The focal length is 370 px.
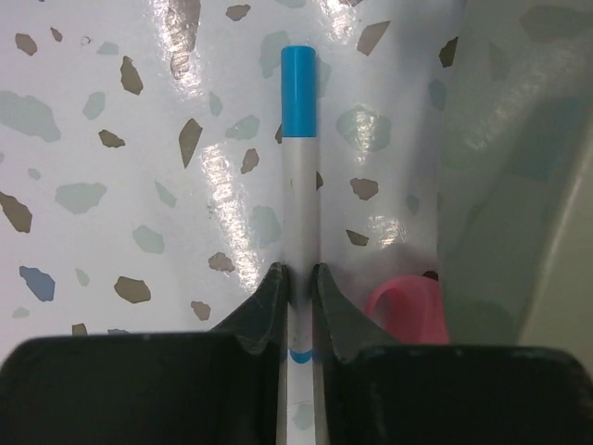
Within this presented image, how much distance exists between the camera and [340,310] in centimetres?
9.4

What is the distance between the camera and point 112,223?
0.15 m

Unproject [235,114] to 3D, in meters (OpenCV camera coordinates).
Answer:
(-0.026, -0.043, 0.138)

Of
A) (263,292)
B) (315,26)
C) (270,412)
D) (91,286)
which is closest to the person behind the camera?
(270,412)

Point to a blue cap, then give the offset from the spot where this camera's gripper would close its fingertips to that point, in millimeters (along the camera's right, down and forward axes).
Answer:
(298, 93), offset (0, -66, -20)

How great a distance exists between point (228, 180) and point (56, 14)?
8.5 cm

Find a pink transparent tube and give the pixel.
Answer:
(407,311)

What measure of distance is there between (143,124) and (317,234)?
0.263 feet

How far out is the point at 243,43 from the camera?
5.17 inches

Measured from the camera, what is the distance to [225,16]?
0.13 metres

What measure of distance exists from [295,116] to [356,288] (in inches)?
2.93

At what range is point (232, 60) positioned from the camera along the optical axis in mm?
133

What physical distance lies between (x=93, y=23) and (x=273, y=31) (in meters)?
0.07

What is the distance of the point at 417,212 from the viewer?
0.15m

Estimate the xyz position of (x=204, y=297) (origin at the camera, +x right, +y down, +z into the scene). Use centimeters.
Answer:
(-4.3, 3.0, 15.8)

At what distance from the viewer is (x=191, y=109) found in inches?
5.43

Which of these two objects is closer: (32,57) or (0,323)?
(32,57)

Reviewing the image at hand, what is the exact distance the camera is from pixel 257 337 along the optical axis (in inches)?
3.00

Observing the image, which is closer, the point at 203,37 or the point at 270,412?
the point at 270,412
